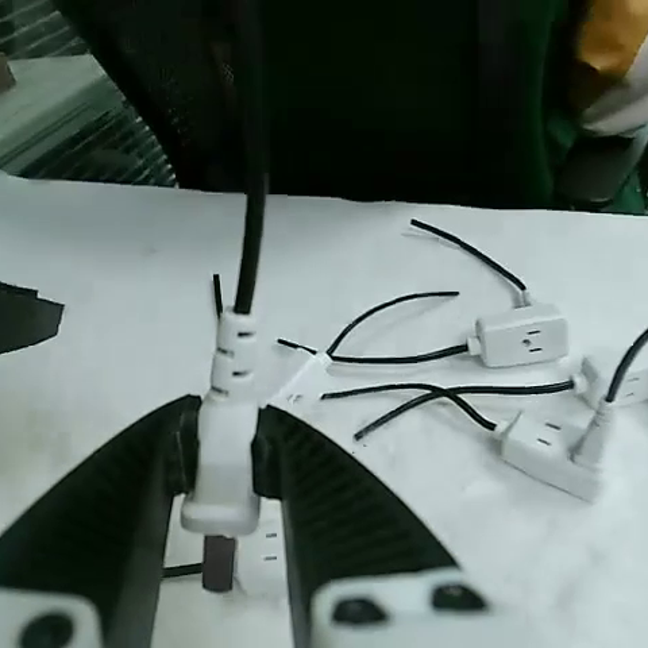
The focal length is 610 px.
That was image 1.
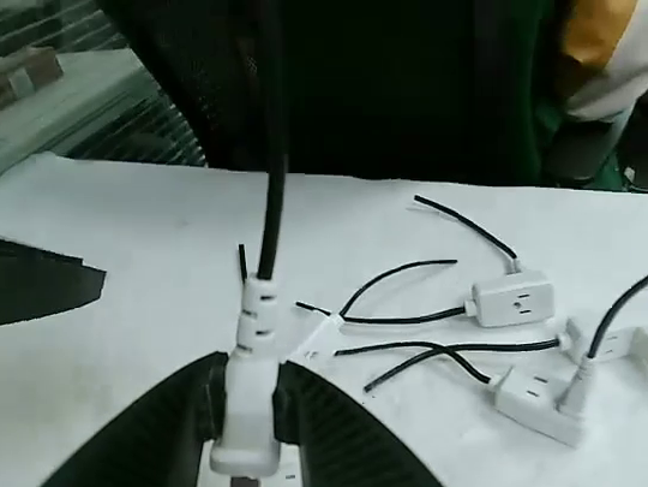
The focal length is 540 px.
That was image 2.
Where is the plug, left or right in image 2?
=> right
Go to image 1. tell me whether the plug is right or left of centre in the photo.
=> right
